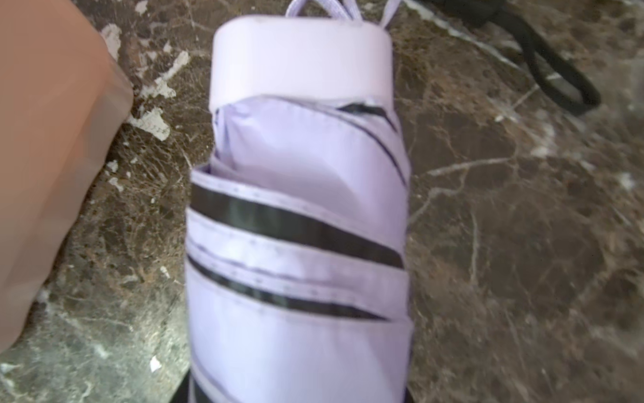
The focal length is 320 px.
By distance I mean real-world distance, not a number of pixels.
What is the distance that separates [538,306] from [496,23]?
14.5 centimetres

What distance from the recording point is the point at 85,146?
0.16 metres

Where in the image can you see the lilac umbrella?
(298,245)

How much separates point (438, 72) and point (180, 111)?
155 millimetres

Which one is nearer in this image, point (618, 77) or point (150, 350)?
point (150, 350)

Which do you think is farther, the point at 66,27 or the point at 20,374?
the point at 20,374

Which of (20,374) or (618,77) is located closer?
(20,374)

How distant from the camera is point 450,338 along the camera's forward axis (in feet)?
0.61

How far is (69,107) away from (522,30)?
0.783ft

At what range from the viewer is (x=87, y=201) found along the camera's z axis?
17.9 centimetres

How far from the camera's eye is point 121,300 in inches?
6.92

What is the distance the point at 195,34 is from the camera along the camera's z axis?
0.19 m

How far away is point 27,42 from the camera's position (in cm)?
10.6

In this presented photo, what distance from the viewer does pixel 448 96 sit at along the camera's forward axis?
7.77 inches

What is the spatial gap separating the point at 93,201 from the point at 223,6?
14.0 centimetres

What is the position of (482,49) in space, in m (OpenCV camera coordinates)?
(0.091, -0.083, 0.201)

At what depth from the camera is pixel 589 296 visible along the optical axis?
0.19m

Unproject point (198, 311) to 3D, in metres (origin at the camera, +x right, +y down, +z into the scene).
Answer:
(-0.022, 0.018, 0.056)
